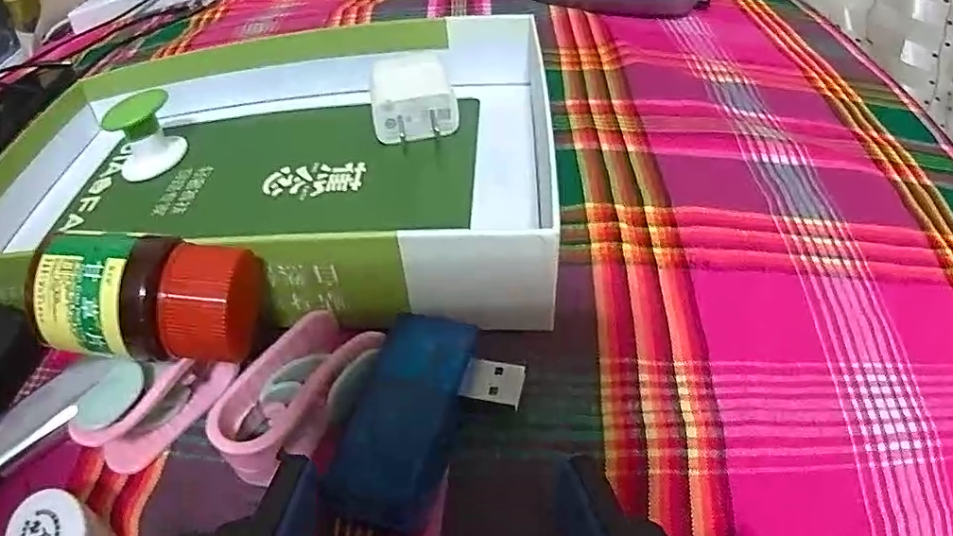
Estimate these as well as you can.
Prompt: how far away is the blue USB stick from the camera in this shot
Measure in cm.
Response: 12.0

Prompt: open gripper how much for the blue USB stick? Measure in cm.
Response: 2.3

